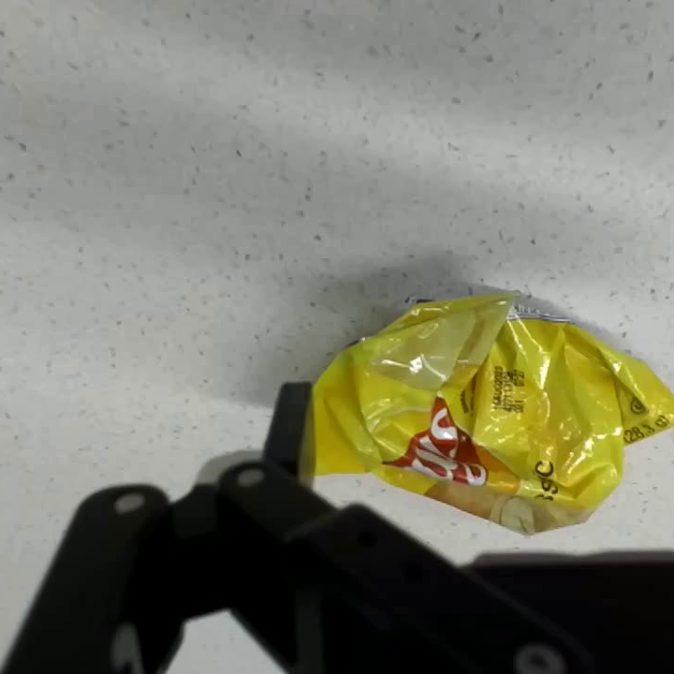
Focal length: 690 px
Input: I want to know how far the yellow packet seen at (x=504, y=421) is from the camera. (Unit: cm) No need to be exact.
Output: About 27 centimeters.
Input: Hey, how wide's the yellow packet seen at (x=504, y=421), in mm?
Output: Just about 125 millimeters.
